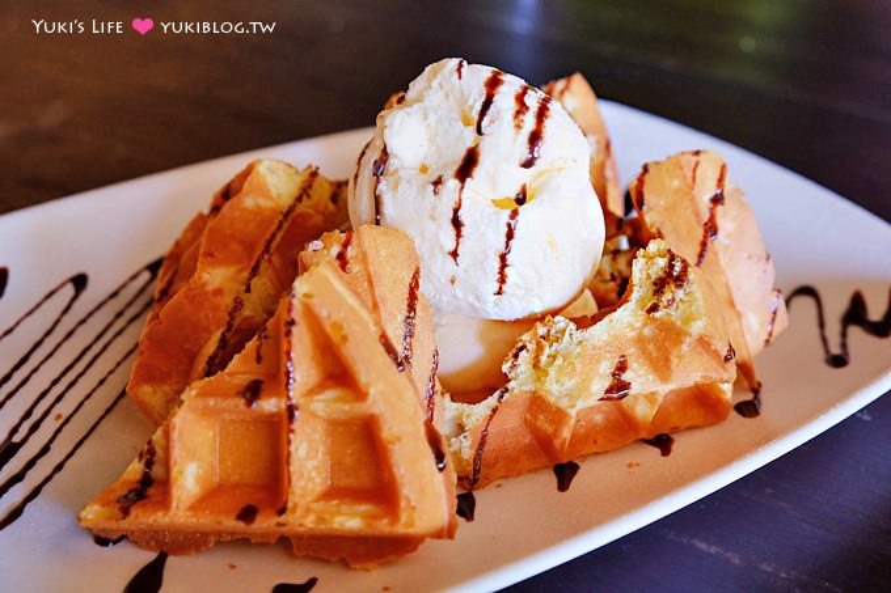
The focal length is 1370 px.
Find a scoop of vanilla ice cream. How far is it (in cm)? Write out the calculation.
Position in the image: (482, 193)
Endpoints: (409, 85), (566, 303)
Size in pixels = √((566 − 409)² + (303 − 85)²) = 269 px
Actual size ≈ 6.2 cm
Depth = focal length × actual size / size in pixels = 1370 × 6.2 / 269 = 31.6 cm
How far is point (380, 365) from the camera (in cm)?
28.9
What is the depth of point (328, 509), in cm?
28.9
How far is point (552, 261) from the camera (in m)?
0.319
